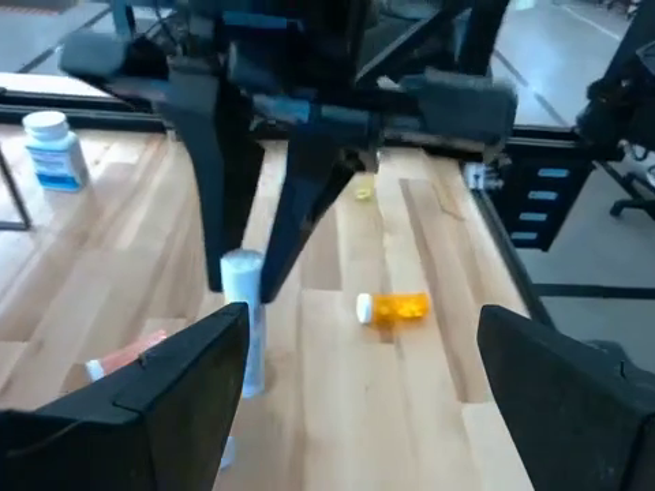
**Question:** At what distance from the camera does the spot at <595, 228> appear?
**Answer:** ~199.1 cm.

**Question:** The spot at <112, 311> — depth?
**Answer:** ~39.3 cm.

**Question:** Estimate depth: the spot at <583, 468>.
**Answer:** ~7.0 cm.

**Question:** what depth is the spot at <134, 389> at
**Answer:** ~6.3 cm.

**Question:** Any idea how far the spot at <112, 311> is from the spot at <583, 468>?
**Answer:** ~39.9 cm.

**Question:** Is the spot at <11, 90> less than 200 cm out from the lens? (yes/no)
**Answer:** Yes.

